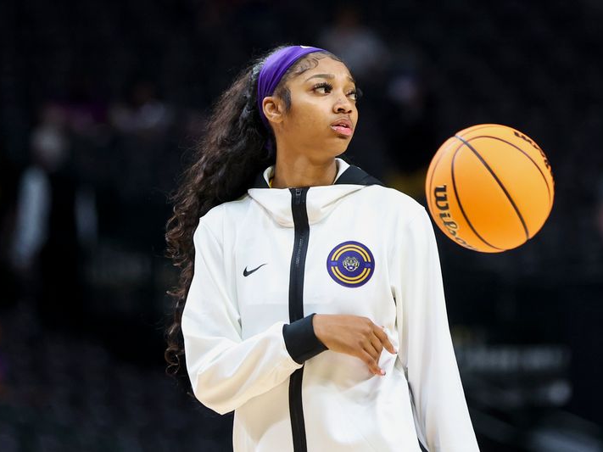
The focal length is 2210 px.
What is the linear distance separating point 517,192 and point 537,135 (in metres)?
15.8

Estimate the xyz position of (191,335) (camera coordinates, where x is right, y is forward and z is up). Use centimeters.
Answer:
(-33, 663, -33)

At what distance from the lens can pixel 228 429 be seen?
1786 centimetres

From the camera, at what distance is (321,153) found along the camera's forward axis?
22.3ft

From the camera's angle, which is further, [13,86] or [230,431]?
[13,86]

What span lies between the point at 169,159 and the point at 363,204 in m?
13.9

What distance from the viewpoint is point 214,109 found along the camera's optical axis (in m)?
7.84

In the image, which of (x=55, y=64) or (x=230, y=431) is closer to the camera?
(x=230, y=431)

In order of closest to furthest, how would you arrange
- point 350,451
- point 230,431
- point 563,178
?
point 350,451 → point 230,431 → point 563,178

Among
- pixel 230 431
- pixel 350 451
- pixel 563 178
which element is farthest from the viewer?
pixel 563 178

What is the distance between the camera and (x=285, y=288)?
6.43 metres

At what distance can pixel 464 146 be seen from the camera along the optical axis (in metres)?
7.46

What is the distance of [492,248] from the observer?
7.21 metres

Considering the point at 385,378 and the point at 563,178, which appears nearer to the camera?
the point at 385,378

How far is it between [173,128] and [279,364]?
50.8ft

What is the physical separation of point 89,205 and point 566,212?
174 inches

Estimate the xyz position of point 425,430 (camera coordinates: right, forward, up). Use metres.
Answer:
(0.36, 6.37, -0.59)

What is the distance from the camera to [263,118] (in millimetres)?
7203

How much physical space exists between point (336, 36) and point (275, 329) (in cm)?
1781

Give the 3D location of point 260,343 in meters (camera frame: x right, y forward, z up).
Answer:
(-0.11, 6.25, -0.33)

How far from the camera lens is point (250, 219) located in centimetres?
686

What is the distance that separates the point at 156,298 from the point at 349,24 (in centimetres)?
586

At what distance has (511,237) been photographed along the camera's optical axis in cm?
722
